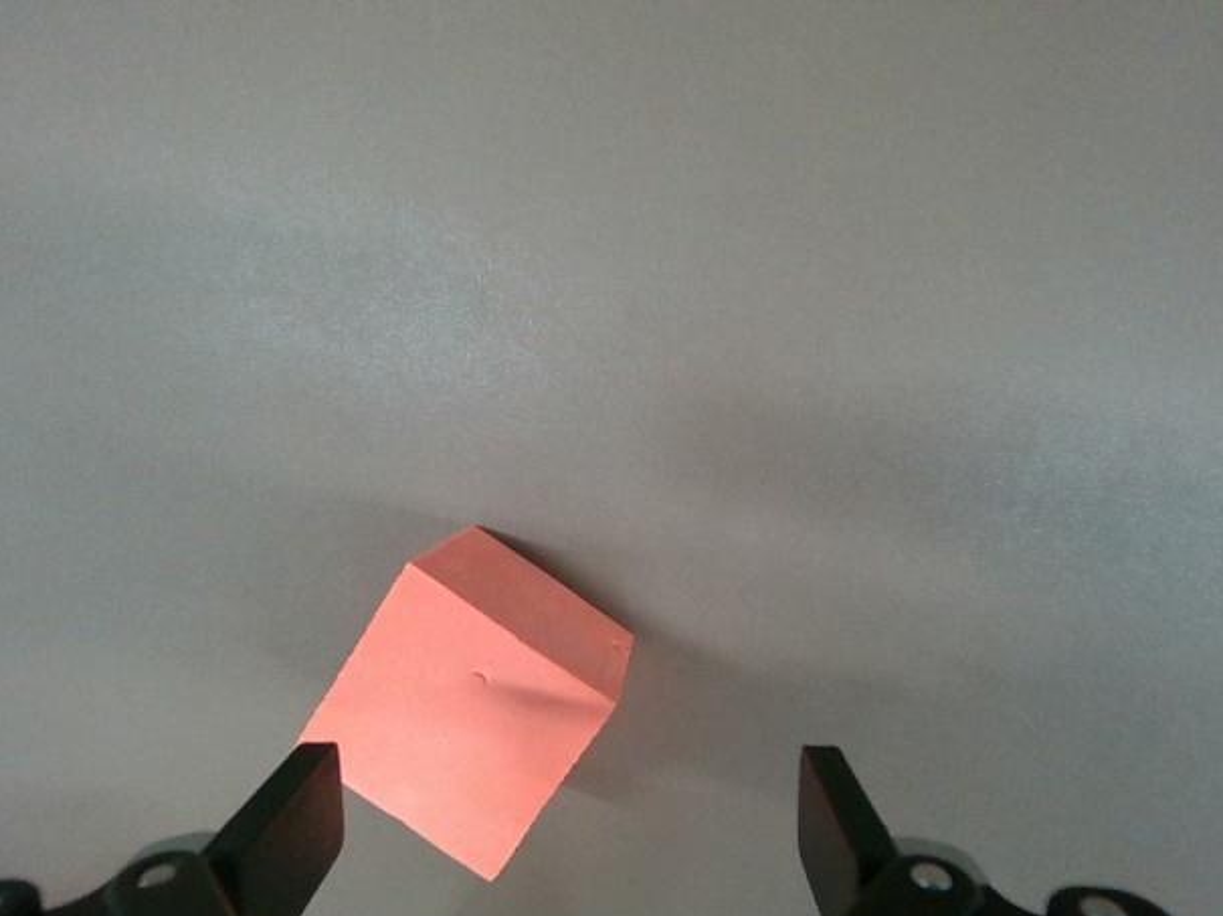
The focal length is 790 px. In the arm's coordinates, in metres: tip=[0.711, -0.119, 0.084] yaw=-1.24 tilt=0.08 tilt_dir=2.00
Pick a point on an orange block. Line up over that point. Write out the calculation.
Orange block: pixel (480, 682)
Where the gripper would land: (586, 736)
Offset right in the image ≈ -0.026 m
Offset up in the image ≈ 0.014 m
Image right, in the arm's axes = (cos(yaw), sin(yaw)) = (cos(-1.24), sin(-1.24)) = (0.325, -0.946)
Image up, in the arm's axes = (-sin(yaw), cos(yaw)) = (0.946, 0.325)
Move = offset right × image right + offset up × image up = -0.026 × (0.325, -0.946) + 0.014 × (0.946, 0.325) = (0.005, 0.029) m
New position = tip + move = (0.711, -0.119) + (0.005, 0.029) = (0.716, -0.090) m
Distance to move = √(0.005² + 0.029²) = 0.029 m
Lined up before moving (within 0.02 m)? 0.029 ≥ 0.02, so no
